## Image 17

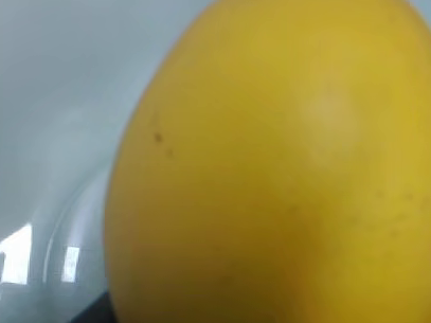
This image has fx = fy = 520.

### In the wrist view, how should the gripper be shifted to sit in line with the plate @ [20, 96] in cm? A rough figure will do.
That's 8 centimeters left and 4 centimeters up.

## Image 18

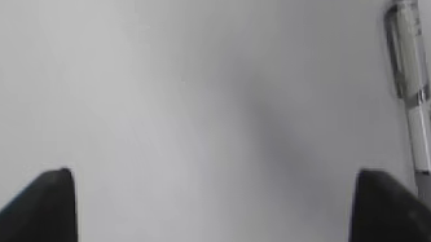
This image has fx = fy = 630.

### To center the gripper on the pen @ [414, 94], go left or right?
Going by the photo, right.

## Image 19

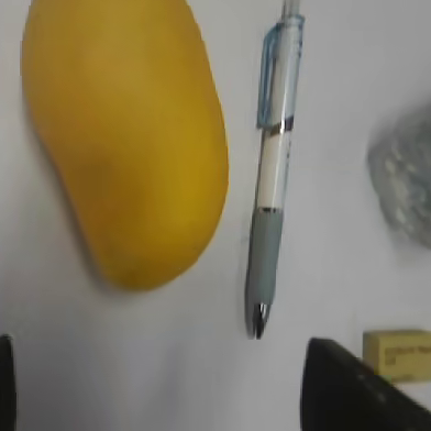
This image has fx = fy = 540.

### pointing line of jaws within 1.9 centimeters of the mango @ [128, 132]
no

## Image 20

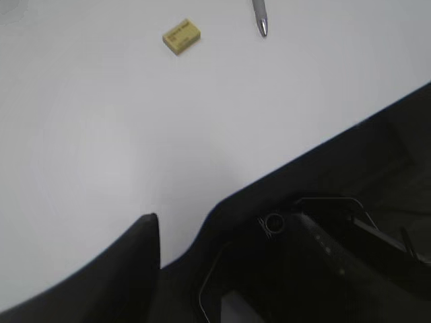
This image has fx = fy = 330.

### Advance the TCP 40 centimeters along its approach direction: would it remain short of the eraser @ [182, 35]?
no

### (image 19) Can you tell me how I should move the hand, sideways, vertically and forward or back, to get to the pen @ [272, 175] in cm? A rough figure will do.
Shift 5 centimeters right, 1 centimeter up and 12 centimeters forward.

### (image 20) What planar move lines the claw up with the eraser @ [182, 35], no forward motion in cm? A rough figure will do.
Just 4 centimeters left and 6 centimeters up.

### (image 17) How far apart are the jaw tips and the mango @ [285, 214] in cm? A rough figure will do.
It measures 6 centimeters.

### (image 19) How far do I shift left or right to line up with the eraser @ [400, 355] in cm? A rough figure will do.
11 centimeters right or so.

